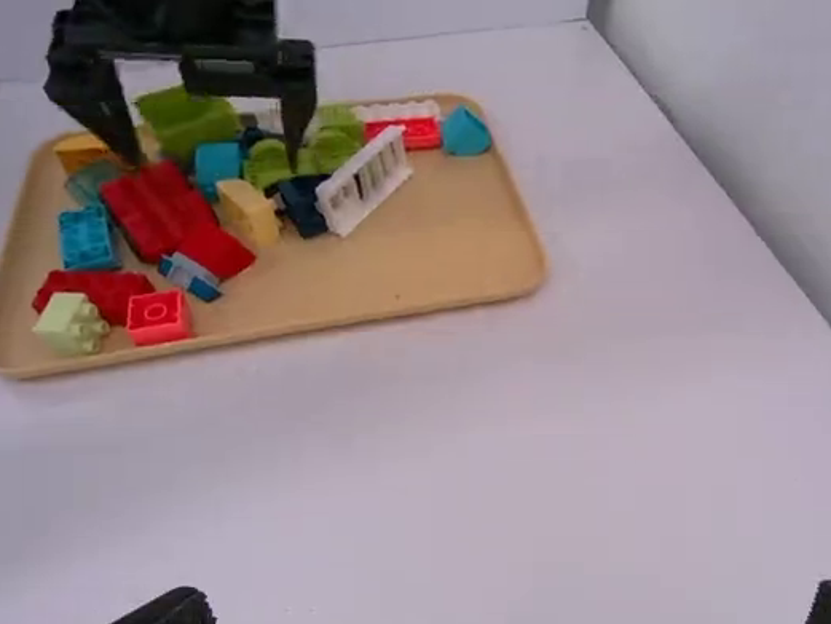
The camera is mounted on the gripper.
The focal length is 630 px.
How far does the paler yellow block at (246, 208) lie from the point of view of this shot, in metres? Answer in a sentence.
Along the camera's viewing axis, the paler yellow block at (246, 208) is 0.445 m out.
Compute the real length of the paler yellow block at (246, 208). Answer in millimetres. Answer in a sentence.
The physical length of the paler yellow block at (246, 208) comes to roughly 55 mm.
